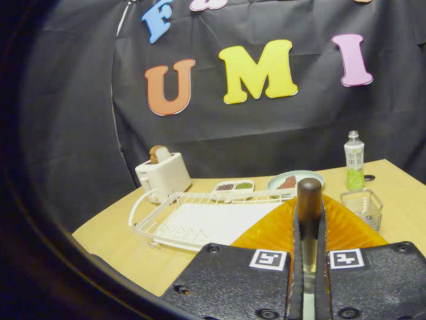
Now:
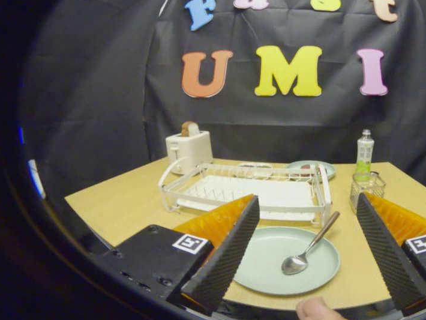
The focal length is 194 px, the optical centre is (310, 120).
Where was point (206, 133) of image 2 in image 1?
[177, 155]
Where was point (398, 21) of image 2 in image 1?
[374, 1]
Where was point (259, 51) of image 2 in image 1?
[222, 54]
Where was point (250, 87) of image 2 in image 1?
[219, 95]
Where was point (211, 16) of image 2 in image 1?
[168, 24]
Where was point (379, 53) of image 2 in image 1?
[358, 38]
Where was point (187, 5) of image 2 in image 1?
[143, 17]
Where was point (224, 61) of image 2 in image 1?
[187, 71]
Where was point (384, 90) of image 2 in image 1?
[369, 79]
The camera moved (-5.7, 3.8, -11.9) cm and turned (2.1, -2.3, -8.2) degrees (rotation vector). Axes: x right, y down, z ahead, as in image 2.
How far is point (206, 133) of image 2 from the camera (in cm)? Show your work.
Same point in image 1: (177, 155)
Lens distortion: too large to triangulate
Depth ≈ 73.0 cm
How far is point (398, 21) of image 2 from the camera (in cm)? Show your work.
Same point in image 1: (374, 1)
Lens distortion: too large to triangulate
Depth ≈ 95.3 cm
